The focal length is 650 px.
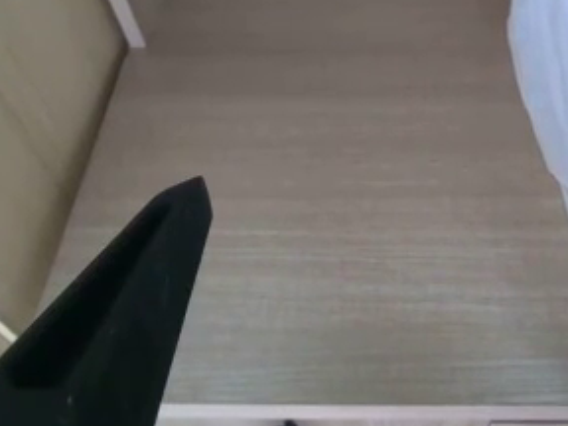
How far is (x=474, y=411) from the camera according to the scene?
40.3 centimetres

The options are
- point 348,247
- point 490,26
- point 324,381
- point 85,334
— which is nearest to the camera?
point 85,334

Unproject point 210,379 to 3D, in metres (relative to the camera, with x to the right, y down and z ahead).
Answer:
(-0.047, 0.108, 0.436)

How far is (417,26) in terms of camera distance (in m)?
0.60

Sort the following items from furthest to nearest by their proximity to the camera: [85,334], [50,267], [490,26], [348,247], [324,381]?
[490,26] → [50,267] → [348,247] → [324,381] → [85,334]

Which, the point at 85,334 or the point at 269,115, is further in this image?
the point at 269,115

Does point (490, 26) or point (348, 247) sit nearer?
point (348, 247)

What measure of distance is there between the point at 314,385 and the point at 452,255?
135 millimetres

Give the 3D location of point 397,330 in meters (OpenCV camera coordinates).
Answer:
(0.075, 0.079, 0.436)

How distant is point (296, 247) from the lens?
48.3 centimetres

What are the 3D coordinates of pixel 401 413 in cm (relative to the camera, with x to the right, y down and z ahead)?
(7.4, 12.8, 41.1)

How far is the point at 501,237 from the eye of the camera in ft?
1.53

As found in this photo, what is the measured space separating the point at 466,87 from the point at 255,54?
0.629ft

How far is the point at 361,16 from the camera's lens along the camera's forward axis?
620 mm

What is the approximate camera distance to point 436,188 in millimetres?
498

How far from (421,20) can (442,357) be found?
1.100 ft

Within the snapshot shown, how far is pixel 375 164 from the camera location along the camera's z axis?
51.8 centimetres

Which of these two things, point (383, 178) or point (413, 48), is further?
point (413, 48)

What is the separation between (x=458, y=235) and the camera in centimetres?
47.0

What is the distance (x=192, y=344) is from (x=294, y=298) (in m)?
0.07

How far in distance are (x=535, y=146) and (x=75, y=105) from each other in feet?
1.22

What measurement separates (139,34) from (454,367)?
402 millimetres

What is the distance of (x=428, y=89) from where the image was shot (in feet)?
1.83
